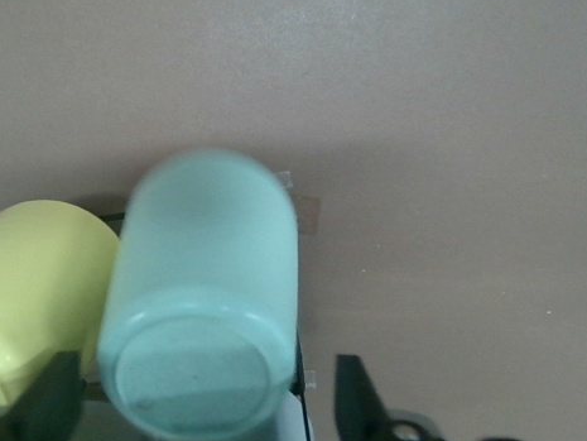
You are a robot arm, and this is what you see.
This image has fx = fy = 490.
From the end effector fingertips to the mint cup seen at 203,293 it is 1.7 in.
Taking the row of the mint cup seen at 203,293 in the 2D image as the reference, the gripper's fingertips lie below it.
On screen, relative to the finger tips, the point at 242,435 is lower.
